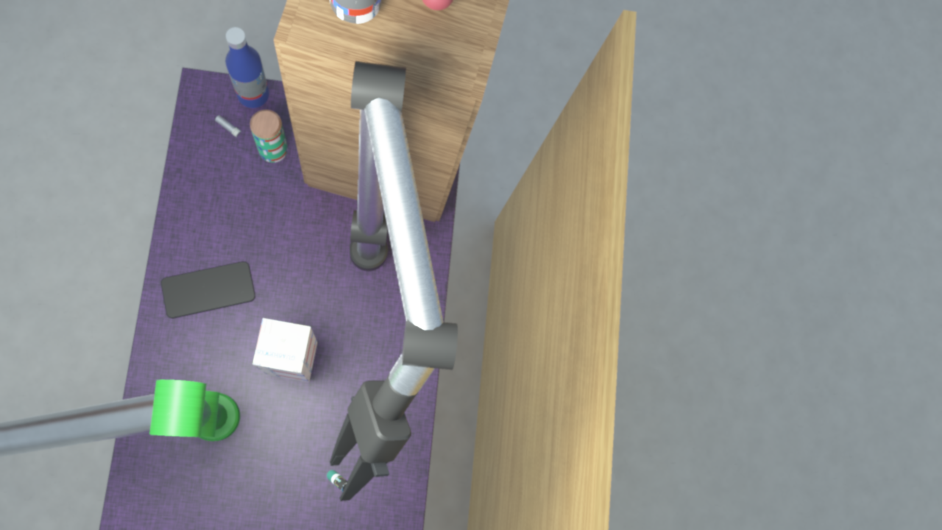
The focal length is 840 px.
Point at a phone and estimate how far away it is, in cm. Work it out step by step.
Pixel: (207, 289)
Edges: (164, 299), (251, 280)
Size in pixels = √((251 - 164)² + (299 - 280)²) = 89 px
Physical size ≈ 15.4 cm
Depth = focal length × physical size / size in pixels = 840 × 15.4 / 89 = 145.3 cm
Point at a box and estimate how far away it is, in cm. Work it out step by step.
Pixel: (285, 350)
Edges: (280, 376), (290, 323)
Size in pixels = √((290 - 280)² + (376 - 323)²) = 54 px
Physical size ≈ 8.8 cm
Depth = focal length × physical size / size in pixels = 840 × 8.8 / 54 = 136.9 cm
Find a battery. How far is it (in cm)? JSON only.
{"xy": [228, 126], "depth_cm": 155.6}
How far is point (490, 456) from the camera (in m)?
2.030
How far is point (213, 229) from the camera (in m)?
1.528
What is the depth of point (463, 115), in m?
1.072
